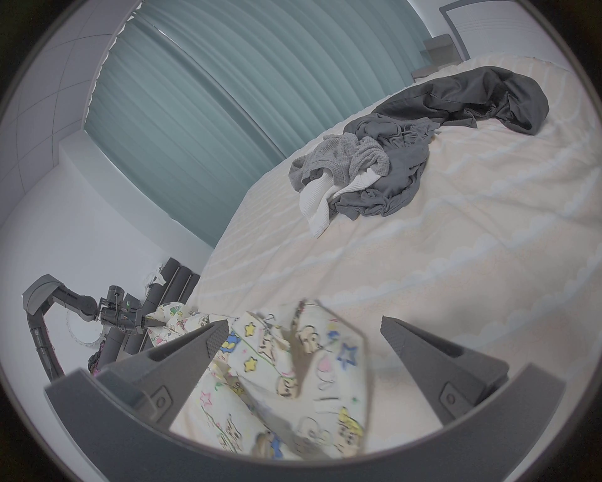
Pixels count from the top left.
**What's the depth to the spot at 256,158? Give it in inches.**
53.3 in.

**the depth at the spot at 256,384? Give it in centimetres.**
About 16.7 cm.

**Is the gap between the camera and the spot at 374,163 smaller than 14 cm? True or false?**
False

